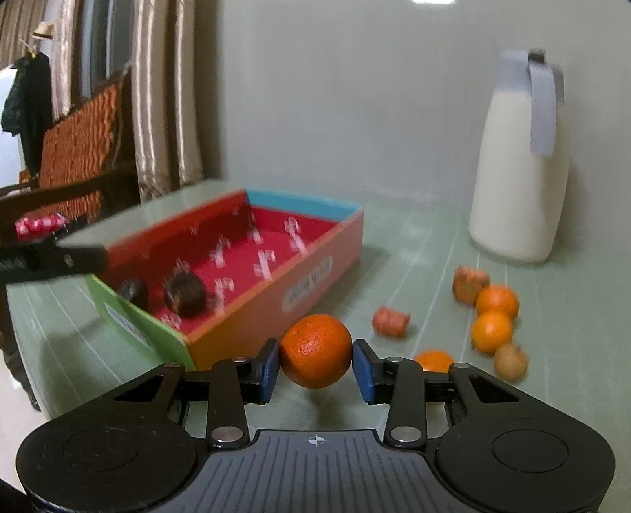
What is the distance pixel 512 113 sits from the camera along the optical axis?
26.5 cm

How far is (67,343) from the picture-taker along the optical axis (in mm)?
192

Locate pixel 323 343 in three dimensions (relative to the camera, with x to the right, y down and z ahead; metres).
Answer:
(0.003, 0.035, 0.119)

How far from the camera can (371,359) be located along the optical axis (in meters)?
0.101

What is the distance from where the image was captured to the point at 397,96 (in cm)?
46.5

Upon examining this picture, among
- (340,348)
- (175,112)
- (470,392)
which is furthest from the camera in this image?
(175,112)

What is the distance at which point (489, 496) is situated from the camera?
1.28 inches

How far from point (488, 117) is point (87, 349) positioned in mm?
493

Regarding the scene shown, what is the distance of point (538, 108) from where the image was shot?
0.214m

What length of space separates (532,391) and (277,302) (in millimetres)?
195

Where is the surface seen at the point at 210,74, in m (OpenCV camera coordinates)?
(-0.264, -0.471, 0.644)

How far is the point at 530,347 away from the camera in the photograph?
19.7 cm

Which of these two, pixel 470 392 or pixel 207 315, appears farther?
pixel 207 315

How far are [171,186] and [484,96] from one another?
0.713 meters

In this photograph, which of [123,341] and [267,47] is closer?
[123,341]

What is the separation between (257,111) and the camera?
2.051ft

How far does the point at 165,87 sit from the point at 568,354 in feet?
2.867

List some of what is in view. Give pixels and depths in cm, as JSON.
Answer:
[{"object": "tan round fruit", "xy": [511, 360], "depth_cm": 16.3}, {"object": "colourful box", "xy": [252, 313], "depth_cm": 17.6}, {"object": "grey lid", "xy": [513, 72], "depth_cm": 24.8}]
